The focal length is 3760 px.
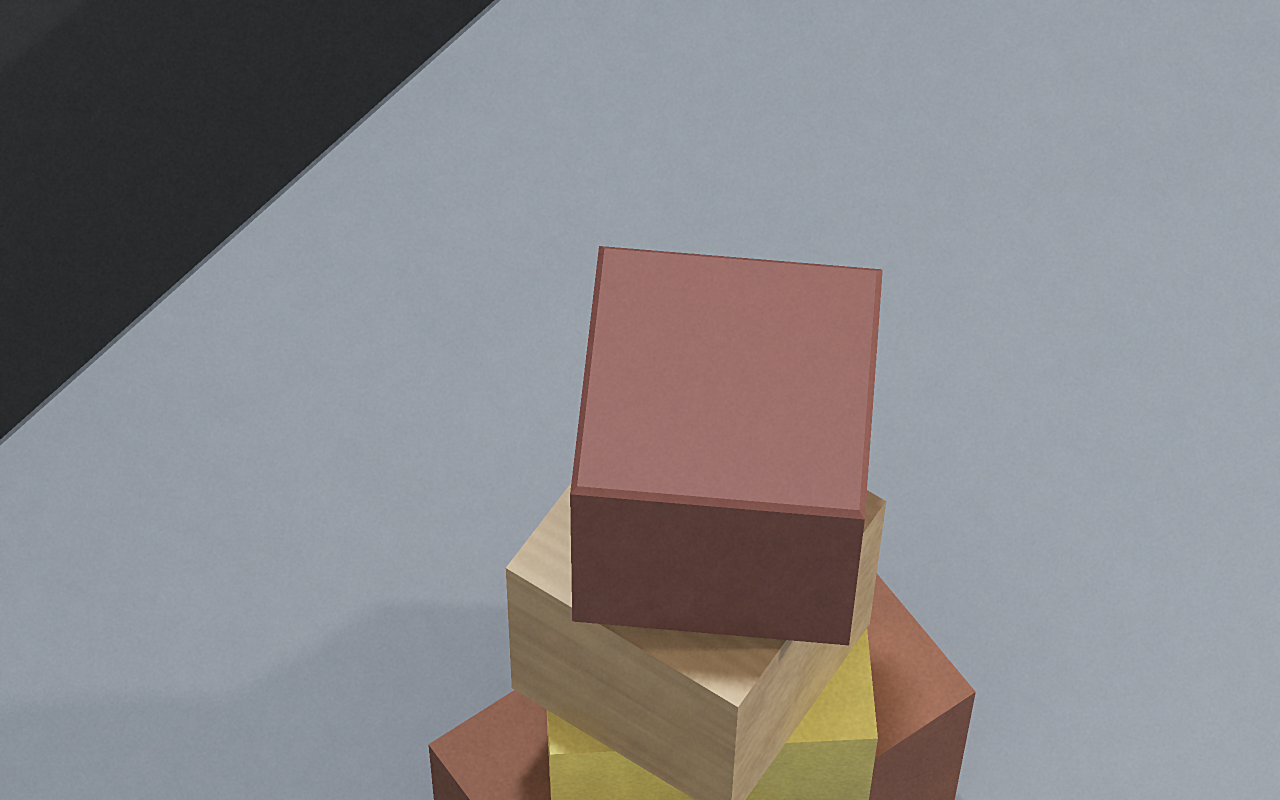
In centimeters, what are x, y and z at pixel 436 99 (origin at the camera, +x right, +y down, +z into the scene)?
(-4.1, -6.0, 75.2)

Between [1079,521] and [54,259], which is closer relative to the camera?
[1079,521]

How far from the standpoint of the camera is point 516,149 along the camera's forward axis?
746 mm

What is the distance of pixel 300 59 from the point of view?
0.958 m

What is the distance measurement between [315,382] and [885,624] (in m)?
0.135

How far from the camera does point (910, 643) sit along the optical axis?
0.641 m

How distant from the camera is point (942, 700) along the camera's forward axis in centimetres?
63.6

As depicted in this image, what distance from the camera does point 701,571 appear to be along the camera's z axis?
0.547 meters

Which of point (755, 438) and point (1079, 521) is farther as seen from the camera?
point (1079, 521)

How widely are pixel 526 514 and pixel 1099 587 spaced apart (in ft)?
0.353

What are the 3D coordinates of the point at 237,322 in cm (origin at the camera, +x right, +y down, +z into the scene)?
(-7.8, -1.5, 72.5)

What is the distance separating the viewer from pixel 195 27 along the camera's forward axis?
0.906 meters

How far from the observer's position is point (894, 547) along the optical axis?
0.702 metres

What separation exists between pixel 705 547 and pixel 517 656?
6.5 centimetres

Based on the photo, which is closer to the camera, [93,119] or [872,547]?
[872,547]

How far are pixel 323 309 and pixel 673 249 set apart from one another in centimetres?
6.9

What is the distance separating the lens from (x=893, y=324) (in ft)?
2.383
